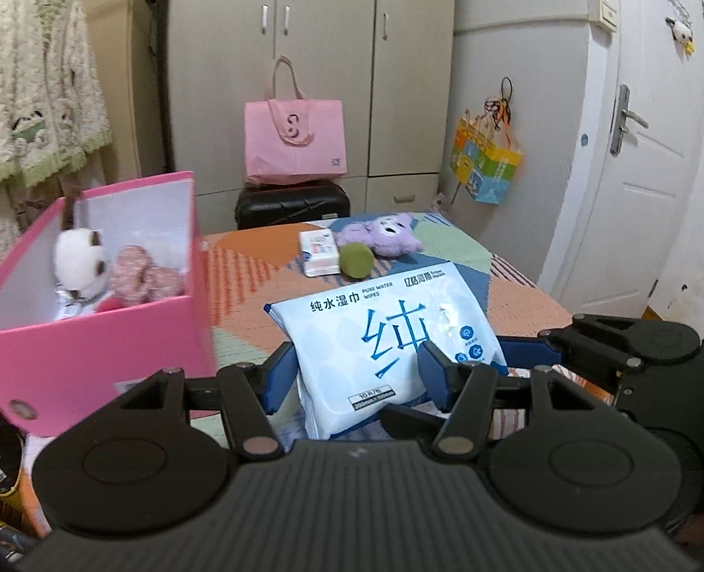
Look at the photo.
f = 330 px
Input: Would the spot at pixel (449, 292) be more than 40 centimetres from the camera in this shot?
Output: No.
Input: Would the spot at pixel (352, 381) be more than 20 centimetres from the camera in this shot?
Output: No.
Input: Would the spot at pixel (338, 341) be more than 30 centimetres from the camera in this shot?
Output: No.
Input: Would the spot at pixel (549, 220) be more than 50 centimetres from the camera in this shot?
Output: Yes.
